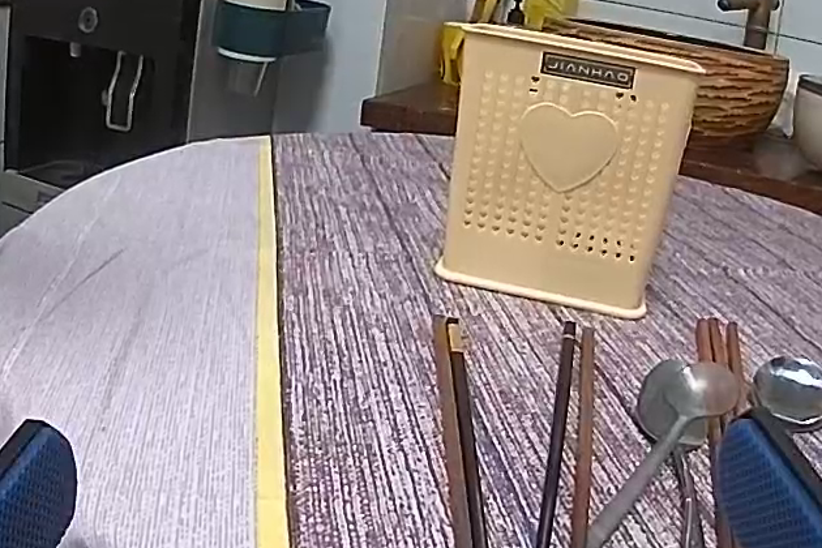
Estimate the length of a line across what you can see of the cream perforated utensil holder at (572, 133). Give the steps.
Physical span ≈ 12.9 cm
Edges: (454, 148), (670, 191)
Apparent span = √((670 - 454)² + (191 - 148)²) = 220 px
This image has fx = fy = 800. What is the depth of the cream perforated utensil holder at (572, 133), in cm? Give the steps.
Distance from the camera = focal length × physical span / apparent span = 800 × 12.9 / 220 = 46.9 cm
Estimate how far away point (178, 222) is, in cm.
52.3
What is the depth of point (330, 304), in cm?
43.4
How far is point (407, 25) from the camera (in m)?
1.229
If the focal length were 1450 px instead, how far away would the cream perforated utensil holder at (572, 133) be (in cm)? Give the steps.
Distance from the camera = focal length × physical span / apparent span = 1450 × 12.9 / 220 = 85.0 cm
